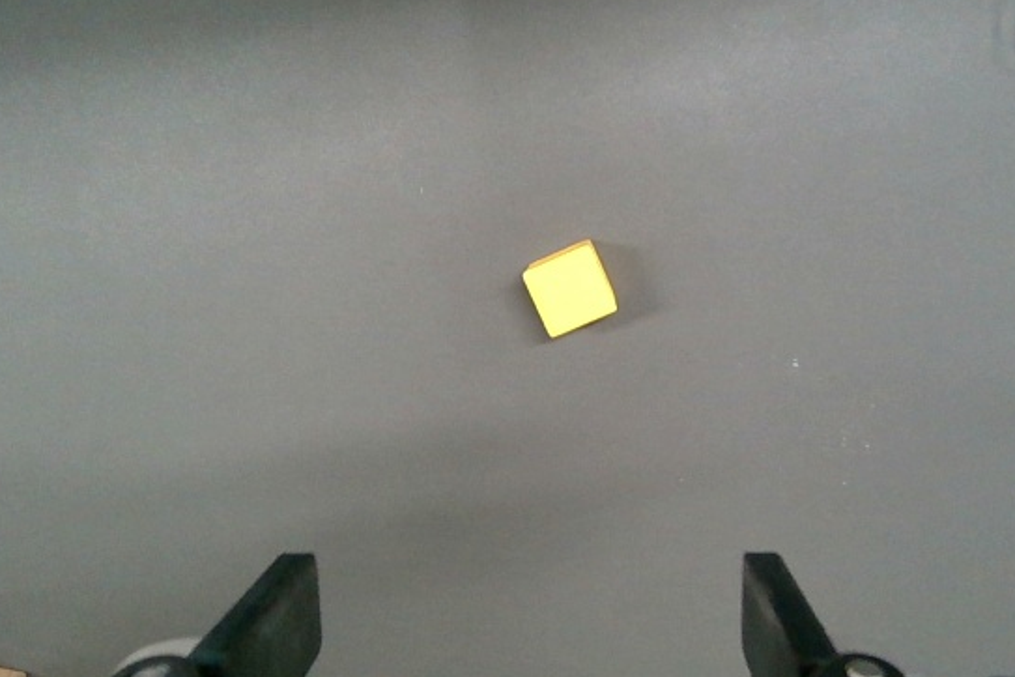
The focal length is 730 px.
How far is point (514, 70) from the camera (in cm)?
52.1
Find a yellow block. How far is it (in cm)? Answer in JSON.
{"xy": [569, 287], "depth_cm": 49.6}
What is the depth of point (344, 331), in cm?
56.1
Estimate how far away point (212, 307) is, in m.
0.562
